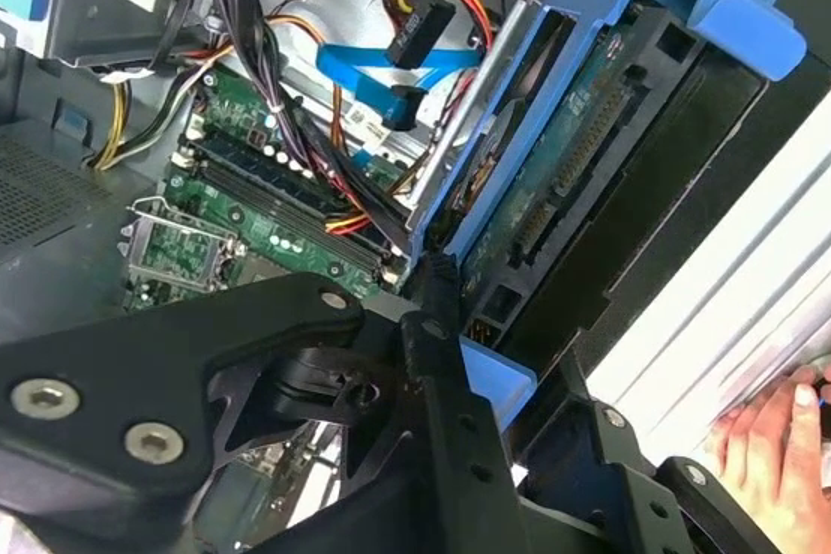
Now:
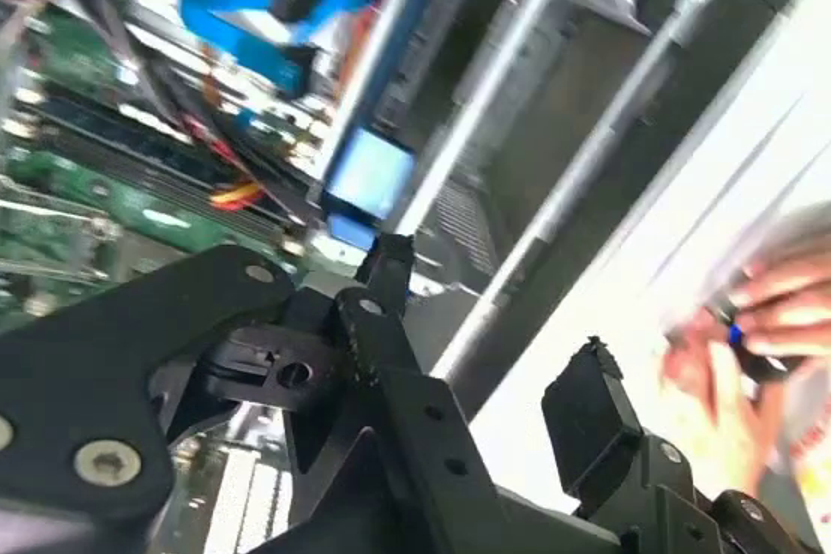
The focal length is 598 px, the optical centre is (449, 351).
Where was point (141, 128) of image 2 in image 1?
[276, 165]
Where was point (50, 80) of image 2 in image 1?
[211, 123]
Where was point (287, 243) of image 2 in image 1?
[385, 273]
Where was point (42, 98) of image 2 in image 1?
[203, 137]
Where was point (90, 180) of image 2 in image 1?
[229, 207]
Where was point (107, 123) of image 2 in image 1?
[249, 160]
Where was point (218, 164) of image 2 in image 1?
[334, 198]
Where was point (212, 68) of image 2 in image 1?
[339, 118]
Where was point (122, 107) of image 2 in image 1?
[264, 147]
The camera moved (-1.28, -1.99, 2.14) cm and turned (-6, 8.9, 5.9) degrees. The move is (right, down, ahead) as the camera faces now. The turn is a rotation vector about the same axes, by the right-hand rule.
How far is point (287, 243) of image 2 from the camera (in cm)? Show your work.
Match in image 1: (385, 273)
Lens distortion: small
With the camera's turn undone = (385, 273) rotated by (6, -8.9, -5.9) degrees = (275, 217)
Parallax in y = 217 − 243 = -26 px
Pixels from centre = 217 − 351 = -134 px
Depth = (focal length × move down − pixels from centre × move ahead) / parallax = (598 × (-1.99) − (-134) × 2.14) / (-26) = (-1190.02 − (-286.76)) / (-26) = -903.26 / (-26) = 34.7 cm
